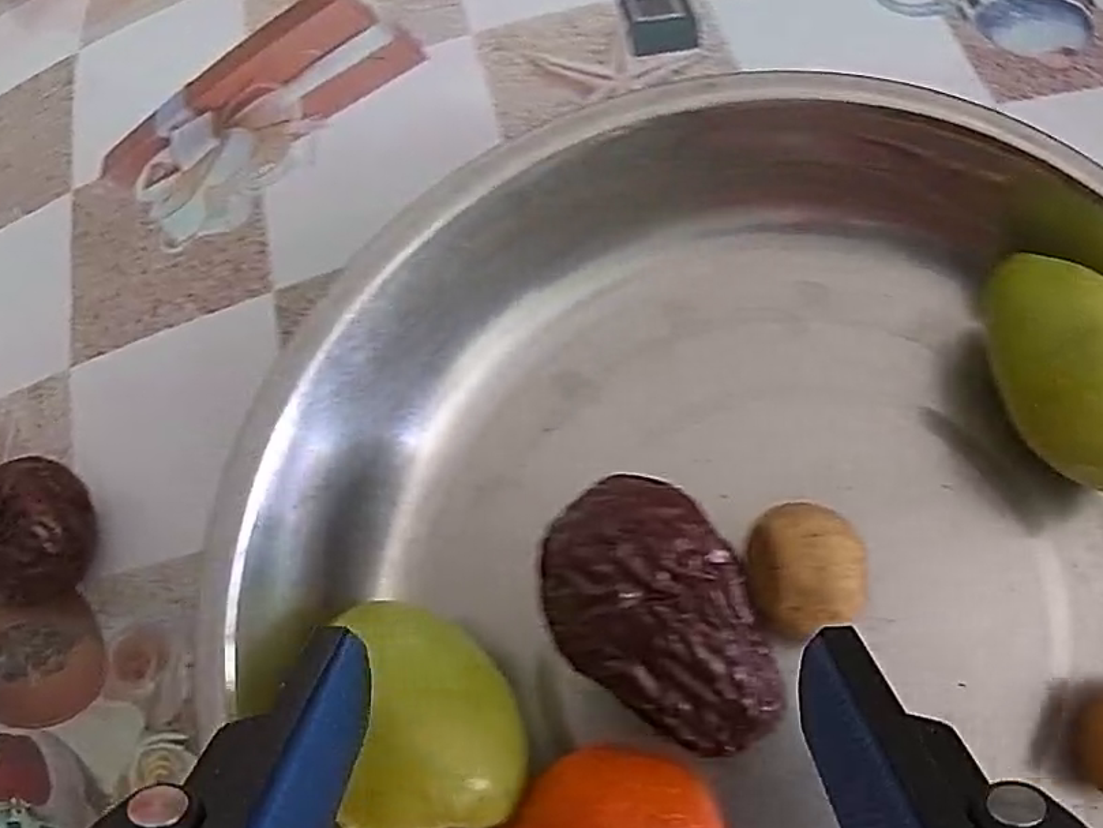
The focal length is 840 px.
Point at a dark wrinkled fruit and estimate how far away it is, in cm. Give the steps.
Position in the image: (659, 617)
Edges: (589, 679), (742, 560)
Size in the image = √((742 − 589)² + (679 − 560)²) = 194 px
True size ≈ 3.4 cm
Depth = focal length × true size ÷ size in the image = 840 × 3.4 ÷ 194 = 14.7 cm
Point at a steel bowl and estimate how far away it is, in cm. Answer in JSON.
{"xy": [856, 146], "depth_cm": 17.2}
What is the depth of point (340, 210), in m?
0.21
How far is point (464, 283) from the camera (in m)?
0.17
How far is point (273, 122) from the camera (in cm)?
21.5
